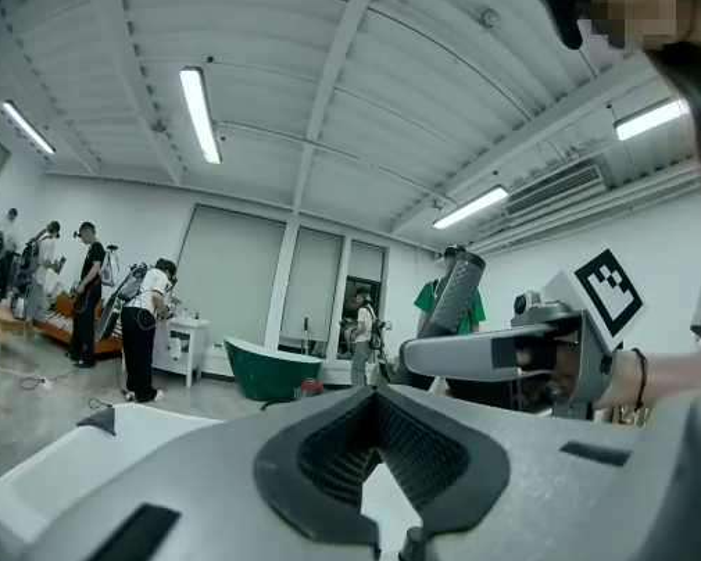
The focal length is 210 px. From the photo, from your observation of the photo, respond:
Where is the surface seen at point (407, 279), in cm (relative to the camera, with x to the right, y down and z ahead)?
(108.9, -1.6, 391.7)

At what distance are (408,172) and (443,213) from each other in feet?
3.353

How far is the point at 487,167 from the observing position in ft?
5.855

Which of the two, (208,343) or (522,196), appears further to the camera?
(208,343)

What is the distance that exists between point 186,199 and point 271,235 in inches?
62.72

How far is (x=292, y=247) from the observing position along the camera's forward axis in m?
3.359

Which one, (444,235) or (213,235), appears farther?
(444,235)

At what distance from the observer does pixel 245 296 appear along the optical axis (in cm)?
307.6

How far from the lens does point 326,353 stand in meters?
3.289

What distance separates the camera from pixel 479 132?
62.23 inches

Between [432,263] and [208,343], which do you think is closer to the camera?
[208,343]

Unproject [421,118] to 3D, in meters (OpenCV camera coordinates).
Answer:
(0.632, -1.527, 1.618)

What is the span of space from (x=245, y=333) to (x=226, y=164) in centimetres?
247.3

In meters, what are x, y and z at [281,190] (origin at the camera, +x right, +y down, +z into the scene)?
(-1.116, -1.422, 3.154)

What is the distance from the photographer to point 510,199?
89.14 inches

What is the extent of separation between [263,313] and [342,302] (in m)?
1.278

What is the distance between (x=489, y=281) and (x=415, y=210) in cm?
192.6

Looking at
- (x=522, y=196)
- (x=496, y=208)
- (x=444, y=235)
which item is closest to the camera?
(x=522, y=196)

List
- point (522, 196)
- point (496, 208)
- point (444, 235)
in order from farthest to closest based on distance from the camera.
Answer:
point (444, 235) → point (496, 208) → point (522, 196)

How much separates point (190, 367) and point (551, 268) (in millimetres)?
5048

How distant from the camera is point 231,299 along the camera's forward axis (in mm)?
2999

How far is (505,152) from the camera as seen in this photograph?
1.531 metres

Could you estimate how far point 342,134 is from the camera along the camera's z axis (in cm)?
197.6
